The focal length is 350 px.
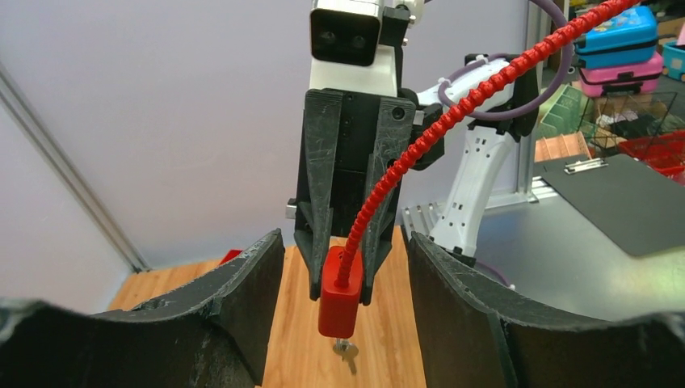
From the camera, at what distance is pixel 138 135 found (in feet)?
2.466

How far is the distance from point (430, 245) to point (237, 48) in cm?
66.2

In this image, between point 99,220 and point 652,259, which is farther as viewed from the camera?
point 99,220

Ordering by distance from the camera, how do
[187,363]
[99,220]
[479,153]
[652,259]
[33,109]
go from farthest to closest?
[99,220], [33,109], [652,259], [479,153], [187,363]

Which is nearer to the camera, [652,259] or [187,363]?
[187,363]

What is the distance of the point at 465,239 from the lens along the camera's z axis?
0.518 metres

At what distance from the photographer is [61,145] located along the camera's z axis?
75.5 cm

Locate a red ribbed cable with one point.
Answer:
(452, 113)

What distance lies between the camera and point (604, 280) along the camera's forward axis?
596 millimetres

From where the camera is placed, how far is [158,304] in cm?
7.4

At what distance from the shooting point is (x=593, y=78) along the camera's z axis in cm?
232.8

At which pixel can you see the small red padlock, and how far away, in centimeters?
[339,293], 15.3 centimeters

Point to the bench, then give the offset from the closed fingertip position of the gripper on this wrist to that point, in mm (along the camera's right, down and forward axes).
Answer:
(388, 339), offset (68, 225, 443)

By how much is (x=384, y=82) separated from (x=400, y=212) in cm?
67.2

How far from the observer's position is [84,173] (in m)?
0.793

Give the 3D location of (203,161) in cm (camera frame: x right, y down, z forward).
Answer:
(-33.0, -8.2, 79.2)

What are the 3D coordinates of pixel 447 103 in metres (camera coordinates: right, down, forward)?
(0.111, -0.105, 0.391)

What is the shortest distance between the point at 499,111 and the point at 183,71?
1.925 ft

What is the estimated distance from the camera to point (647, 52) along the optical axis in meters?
2.172

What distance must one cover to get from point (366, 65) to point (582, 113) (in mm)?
2144
